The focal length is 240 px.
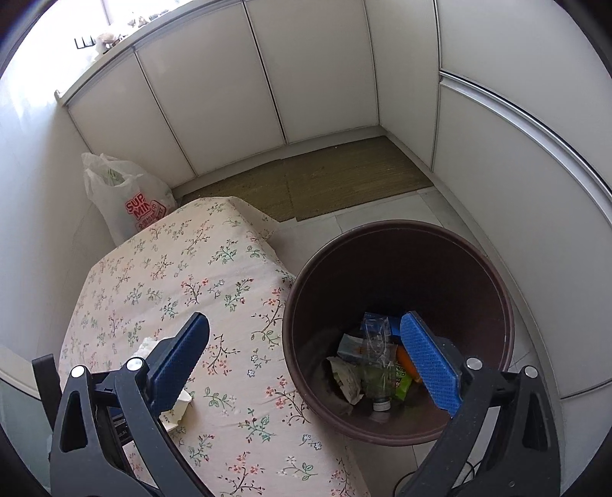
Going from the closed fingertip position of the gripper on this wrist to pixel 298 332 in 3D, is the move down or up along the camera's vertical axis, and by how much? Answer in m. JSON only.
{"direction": "down", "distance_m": 0.055}

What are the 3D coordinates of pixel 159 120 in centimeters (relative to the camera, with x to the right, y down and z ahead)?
(-54.7, -48.2, 65.7)

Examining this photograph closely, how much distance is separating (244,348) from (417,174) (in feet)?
2.621

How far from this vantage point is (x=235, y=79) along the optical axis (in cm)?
63.1

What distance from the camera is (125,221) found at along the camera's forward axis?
0.697 meters

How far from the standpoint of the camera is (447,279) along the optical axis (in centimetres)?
29.0

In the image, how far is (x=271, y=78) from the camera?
0.659 metres

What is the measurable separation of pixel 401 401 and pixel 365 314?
196 mm

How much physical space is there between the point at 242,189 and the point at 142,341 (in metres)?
0.721

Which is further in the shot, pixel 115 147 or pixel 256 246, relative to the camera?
pixel 115 147

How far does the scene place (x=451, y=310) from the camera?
308 mm

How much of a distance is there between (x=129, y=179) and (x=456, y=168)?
1042mm

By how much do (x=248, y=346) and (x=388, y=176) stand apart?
73.9 cm

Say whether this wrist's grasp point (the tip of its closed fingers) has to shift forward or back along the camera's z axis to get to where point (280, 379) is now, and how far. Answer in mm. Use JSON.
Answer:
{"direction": "forward", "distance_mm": 98}

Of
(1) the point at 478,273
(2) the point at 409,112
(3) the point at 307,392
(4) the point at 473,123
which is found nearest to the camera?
(3) the point at 307,392

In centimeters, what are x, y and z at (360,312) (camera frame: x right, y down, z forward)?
(10.3, 12.1, 43.6)

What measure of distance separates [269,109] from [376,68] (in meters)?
0.440

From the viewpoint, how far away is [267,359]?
0.244 metres

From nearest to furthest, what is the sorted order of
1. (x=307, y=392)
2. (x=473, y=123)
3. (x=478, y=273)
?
(x=307, y=392)
(x=478, y=273)
(x=473, y=123)

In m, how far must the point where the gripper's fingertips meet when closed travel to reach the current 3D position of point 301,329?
0.144

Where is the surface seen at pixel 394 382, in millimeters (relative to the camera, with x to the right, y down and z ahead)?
(165, 248, 371)

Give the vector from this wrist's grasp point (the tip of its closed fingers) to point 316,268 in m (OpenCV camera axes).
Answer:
(0.011, -0.015, 0.146)

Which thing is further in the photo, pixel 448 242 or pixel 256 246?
pixel 256 246

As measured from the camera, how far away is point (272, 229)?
625 millimetres

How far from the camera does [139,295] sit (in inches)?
13.41

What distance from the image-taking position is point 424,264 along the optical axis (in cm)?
30.8

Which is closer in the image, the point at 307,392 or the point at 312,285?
the point at 307,392
